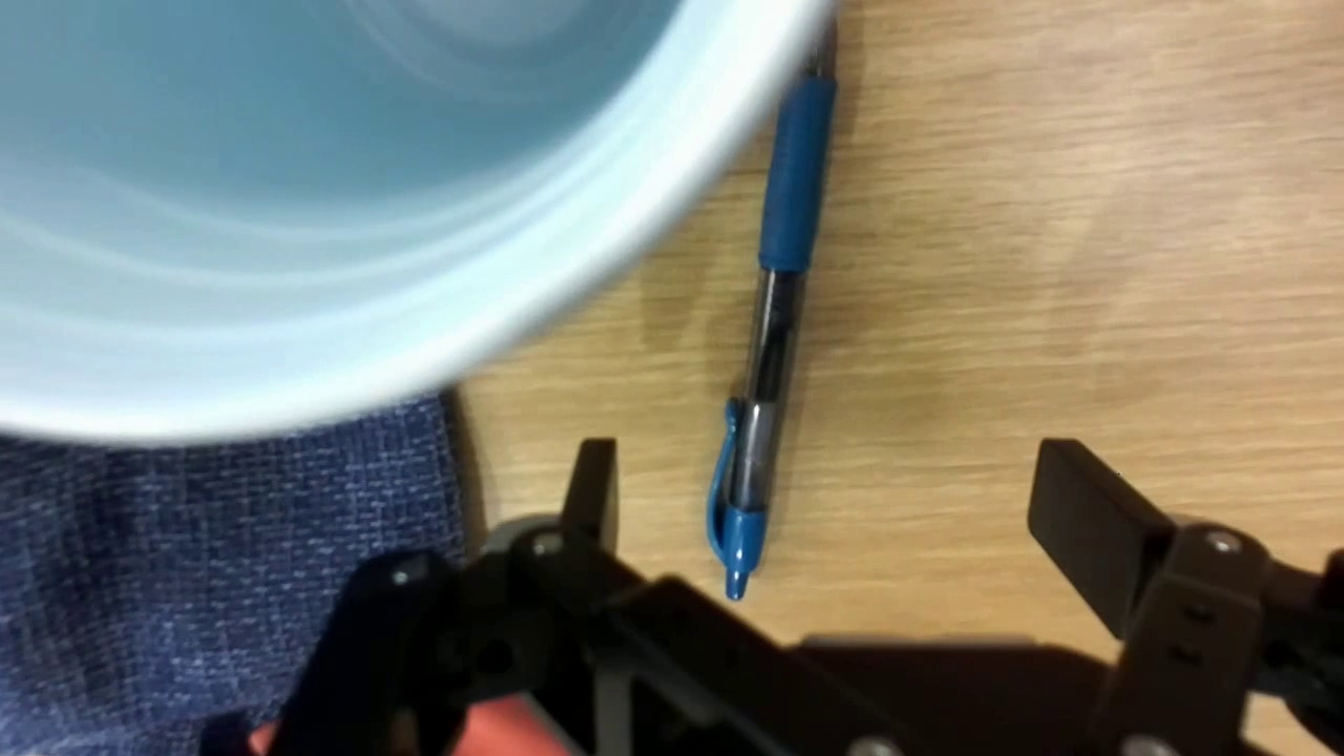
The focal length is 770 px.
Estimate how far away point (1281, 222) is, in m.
0.17
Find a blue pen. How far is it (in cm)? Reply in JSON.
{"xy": [795, 185], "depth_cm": 15.4}
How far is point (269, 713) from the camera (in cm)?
20.0
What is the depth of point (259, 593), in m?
0.18
